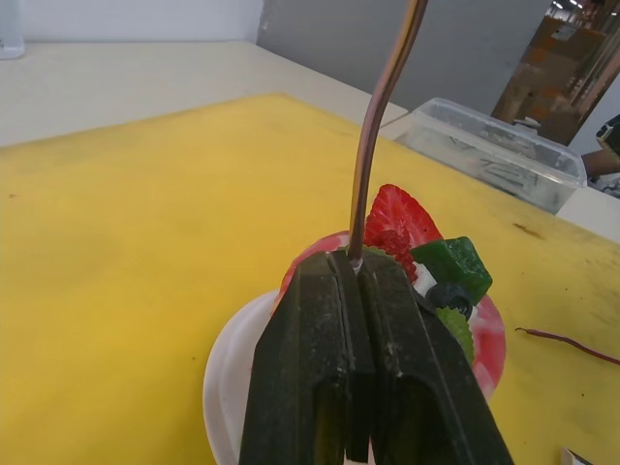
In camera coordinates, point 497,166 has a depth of 18 in.
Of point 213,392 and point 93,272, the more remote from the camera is point 93,272.
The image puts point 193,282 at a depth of 8 in.
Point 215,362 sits 6 in from the camera.
